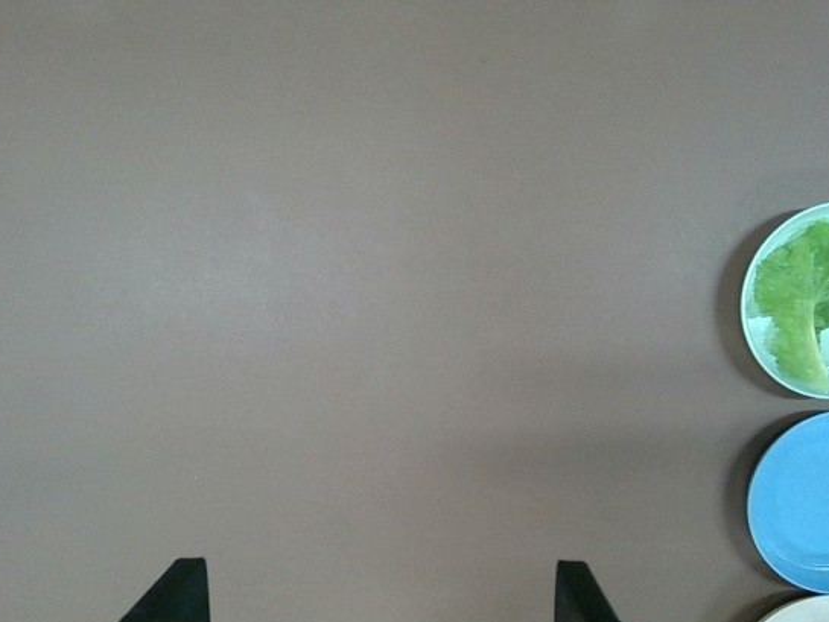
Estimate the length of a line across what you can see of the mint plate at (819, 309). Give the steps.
True span ≈ 19.4 cm
Edge pixels: (819, 206), (819, 397)
Span in the image = 397 - 206 = 191 px
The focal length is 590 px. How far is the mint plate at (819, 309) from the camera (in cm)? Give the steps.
Depth = focal length * true span / span in the image = 590 * 19.4 / 191 = 59.9 cm
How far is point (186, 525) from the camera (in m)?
0.648
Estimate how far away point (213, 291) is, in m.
0.622
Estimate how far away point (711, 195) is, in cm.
60.8
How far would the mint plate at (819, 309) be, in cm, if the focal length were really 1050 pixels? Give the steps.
Depth = focal length * true span / span in the image = 1050 * 19.4 / 191 = 106.6 cm
